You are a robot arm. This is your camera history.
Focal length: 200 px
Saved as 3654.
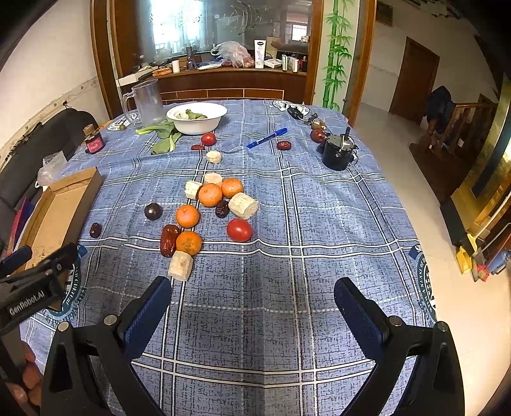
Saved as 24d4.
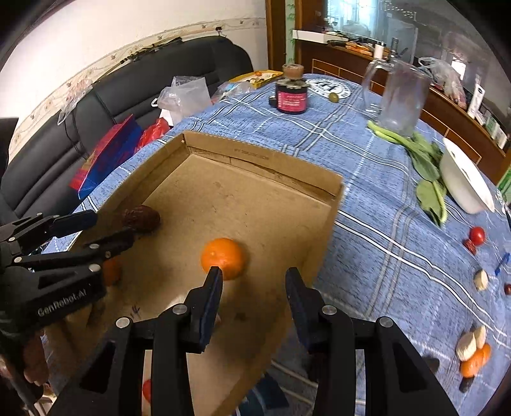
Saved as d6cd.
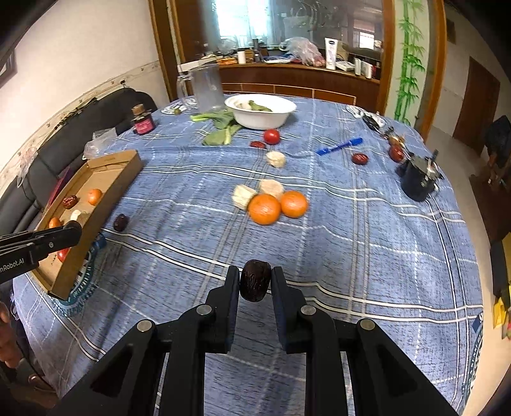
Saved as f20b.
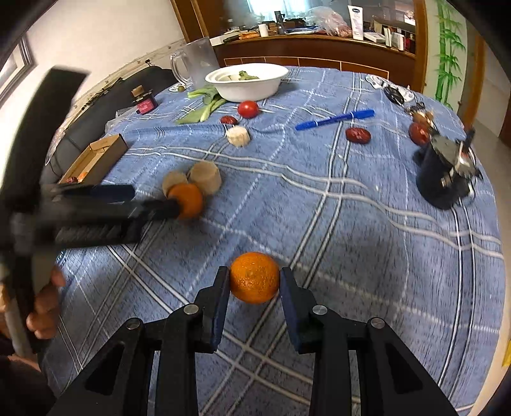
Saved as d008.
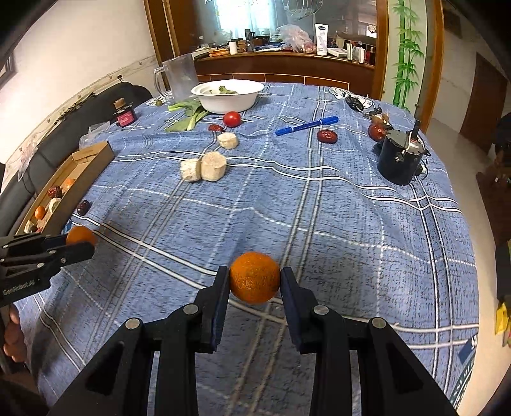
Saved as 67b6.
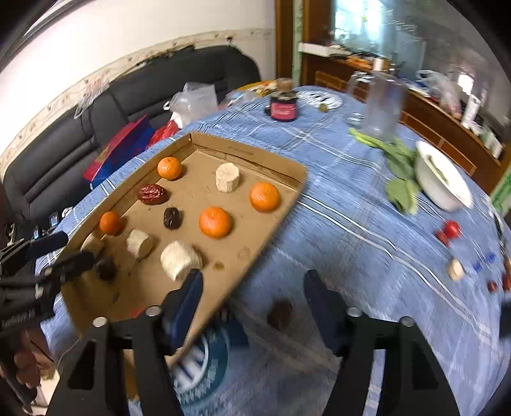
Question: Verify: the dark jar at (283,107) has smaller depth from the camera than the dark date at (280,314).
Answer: nope

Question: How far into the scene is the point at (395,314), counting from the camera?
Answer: around 149 mm

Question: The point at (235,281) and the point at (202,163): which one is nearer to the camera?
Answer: the point at (235,281)

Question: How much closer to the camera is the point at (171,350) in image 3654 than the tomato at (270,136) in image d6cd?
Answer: 167 mm

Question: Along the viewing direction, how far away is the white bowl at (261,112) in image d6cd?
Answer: around 325 mm

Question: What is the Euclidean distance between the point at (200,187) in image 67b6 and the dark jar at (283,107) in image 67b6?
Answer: around 236 mm

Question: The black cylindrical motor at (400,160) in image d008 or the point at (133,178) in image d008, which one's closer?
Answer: the black cylindrical motor at (400,160) in image d008

